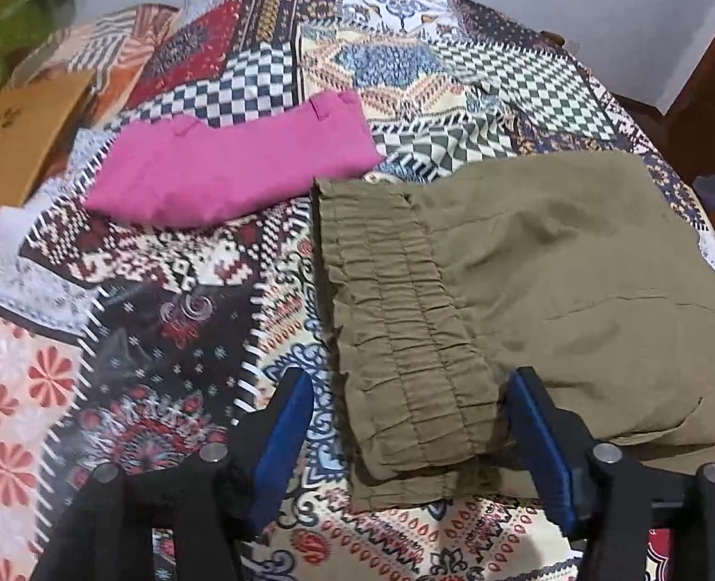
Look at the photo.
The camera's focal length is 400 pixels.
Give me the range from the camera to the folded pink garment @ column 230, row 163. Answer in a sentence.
I'd estimate 12.4 in.
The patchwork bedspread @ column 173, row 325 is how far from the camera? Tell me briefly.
Approximately 9.4 in.
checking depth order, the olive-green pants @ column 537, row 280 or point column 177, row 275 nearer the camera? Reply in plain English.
The olive-green pants @ column 537, row 280, by the look of it.
